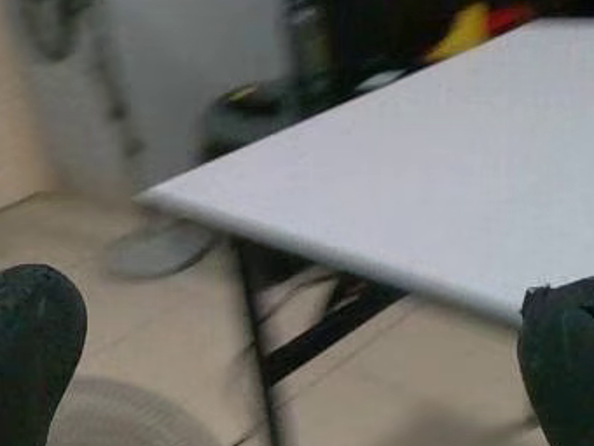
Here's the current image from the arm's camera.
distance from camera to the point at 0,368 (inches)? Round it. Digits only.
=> 3
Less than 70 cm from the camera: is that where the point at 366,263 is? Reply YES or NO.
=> YES
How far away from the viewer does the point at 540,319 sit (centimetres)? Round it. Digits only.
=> 10
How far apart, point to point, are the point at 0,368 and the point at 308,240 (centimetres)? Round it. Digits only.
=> 50
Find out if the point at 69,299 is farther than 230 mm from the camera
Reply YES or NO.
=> NO
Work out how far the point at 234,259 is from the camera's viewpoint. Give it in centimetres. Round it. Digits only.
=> 72
